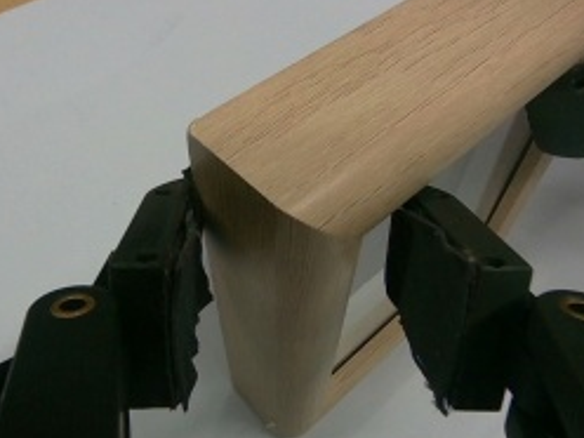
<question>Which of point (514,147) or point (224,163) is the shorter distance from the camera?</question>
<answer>point (224,163)</answer>
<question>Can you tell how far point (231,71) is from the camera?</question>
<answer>~26.7 cm</answer>
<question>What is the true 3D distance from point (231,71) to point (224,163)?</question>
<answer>~20.1 cm</answer>
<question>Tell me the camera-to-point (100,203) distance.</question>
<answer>~21.6 cm</answer>
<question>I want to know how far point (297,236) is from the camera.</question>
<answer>~7.8 cm</answer>
